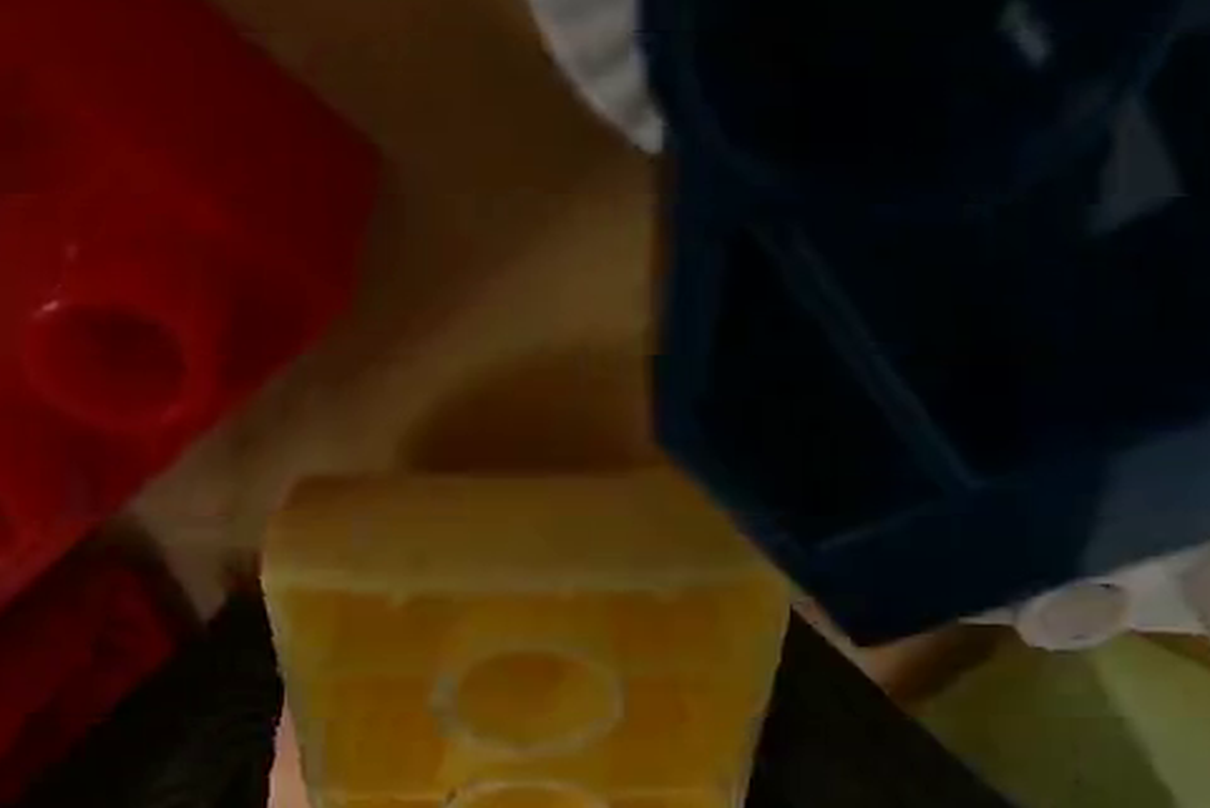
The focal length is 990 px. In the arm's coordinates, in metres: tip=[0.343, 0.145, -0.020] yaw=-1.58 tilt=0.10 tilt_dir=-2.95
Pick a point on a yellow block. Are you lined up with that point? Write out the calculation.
Yellow block: at (532, 680)
Where the gripper would land: (494, 640)
Offset right in the picture ~ 0.002 m
Offset up in the picture ~ 0.019 m, after correcting for the viewing angle (in raw pixels, the point is below the landing spot)
Picture right, in the arm's axes = (cos(yaw), sin(yaw)) = (cos(-1.58), sin(-1.58)) = (-0.009, -1.000)
Picture up, in the arm's axes = (-sin(yaw), cos(yaw)) = (1.000, -0.009)
Move = offset right * picture right + offset up * picture up = 0.002 * (-0.009, -1.000) + 0.019 * (1.000, -0.009) = (0.019, -0.002) m
Target = tip + move = (0.343, 0.145) + (0.019, -0.002) = (0.362, 0.143) m
Length of the move = sqrt(0.019**2 + (-0.002)**2) = 0.019 m
Lined up (within 0.02 m)? 0.019 < 0.02, so yes
